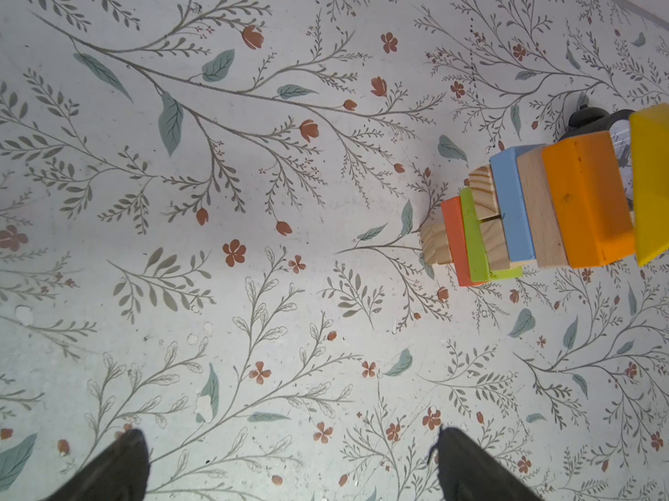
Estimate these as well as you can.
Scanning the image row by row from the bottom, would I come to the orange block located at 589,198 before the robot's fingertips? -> no
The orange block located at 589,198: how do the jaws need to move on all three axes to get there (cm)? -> right 13.8cm; up 5.1cm; forward 7.9cm
